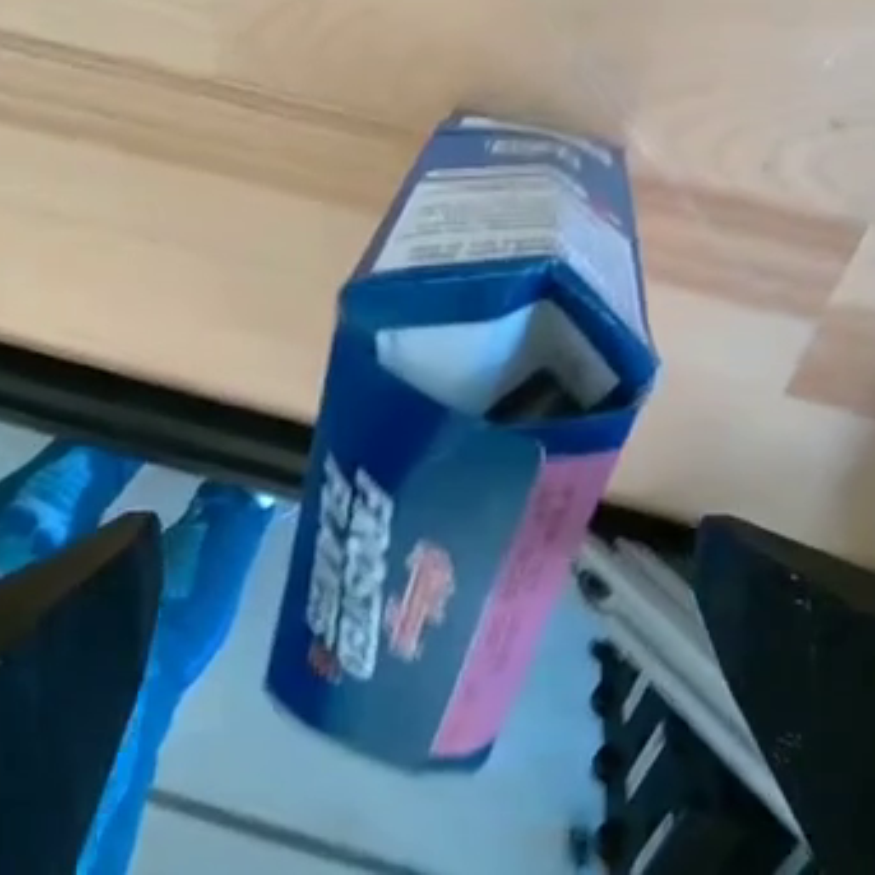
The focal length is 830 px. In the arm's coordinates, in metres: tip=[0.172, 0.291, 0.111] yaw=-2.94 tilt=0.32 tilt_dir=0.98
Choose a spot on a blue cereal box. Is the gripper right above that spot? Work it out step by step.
Blue cereal box: pixel (491, 355)
Where the gripper would land: (438, 550)
Error right in the image: about 0.004 m
Error up in the image: about 0.030 m
Image right, in the arm's axes = (cos(yaw), sin(yaw)) = (cos(-2.94), sin(-2.94)) = (-0.980, -0.200)
Image up, in the arm's axes = (-sin(yaw), cos(yaw)) = (0.200, -0.980)
Move = error right * image right + error up * image up = 0.004 * (-0.980, -0.200) + 0.030 * (0.200, -0.980) = (0.002, -0.030) m
Goal = tip + move = (0.172, 0.291) + (0.002, -0.030) = (0.174, 0.261) m
Distance to move = sqrt(0.002^2 + (-0.030)^2) = 0.030 m
Lined up (within 0.02 m)? 0.030 >= 0.02, so no
